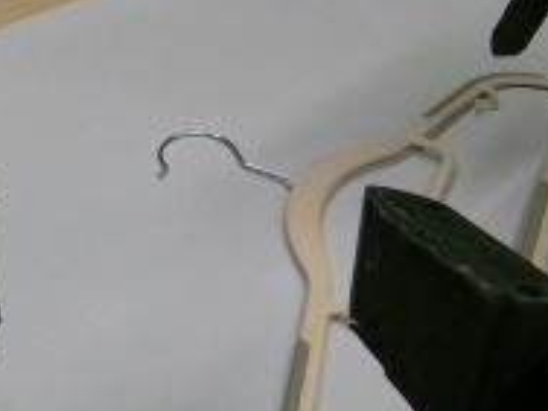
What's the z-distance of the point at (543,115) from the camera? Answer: 471 millimetres.
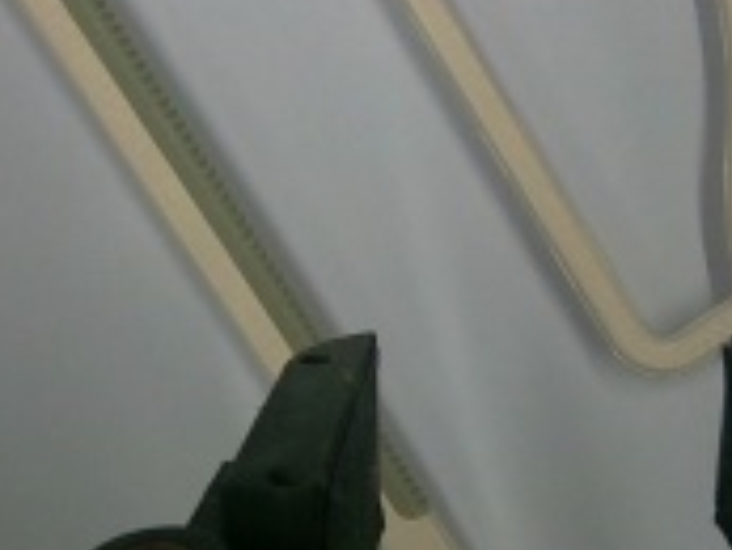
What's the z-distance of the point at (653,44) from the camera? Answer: 173 millimetres.
